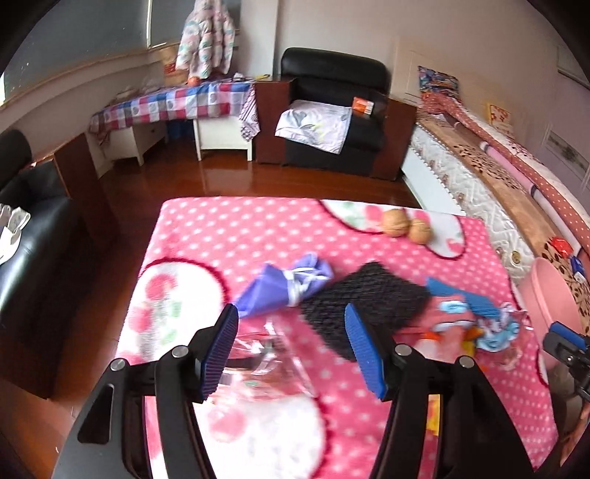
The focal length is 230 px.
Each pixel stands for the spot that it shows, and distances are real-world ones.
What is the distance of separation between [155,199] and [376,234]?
1.278 metres

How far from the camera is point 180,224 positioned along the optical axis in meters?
0.252

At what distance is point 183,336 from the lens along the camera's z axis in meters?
0.171

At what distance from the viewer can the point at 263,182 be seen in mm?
1259

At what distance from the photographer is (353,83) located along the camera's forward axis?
129.7 cm

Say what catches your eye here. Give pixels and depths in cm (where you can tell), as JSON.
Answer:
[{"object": "pink polka-dot blanket", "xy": [221, 235], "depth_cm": 24.9}, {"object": "purple wrapper", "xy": [284, 287], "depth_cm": 18.1}, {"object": "clear plastic wrapper", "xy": [266, 353]}]

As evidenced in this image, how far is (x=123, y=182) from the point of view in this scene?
123.7 cm

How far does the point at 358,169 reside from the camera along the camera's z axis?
132.2 centimetres

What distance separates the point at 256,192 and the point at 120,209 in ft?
2.775

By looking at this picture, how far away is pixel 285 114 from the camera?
1.088 meters

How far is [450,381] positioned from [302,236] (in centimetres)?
21.8

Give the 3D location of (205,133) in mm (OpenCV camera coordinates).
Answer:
(-578, -763, 1271)

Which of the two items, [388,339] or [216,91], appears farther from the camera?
[216,91]

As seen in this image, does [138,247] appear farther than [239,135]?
No

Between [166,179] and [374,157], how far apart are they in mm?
1320

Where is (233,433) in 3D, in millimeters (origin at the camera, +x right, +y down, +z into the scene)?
(-44, 136, 123)

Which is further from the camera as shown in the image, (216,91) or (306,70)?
(306,70)

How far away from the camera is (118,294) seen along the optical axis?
71.2cm
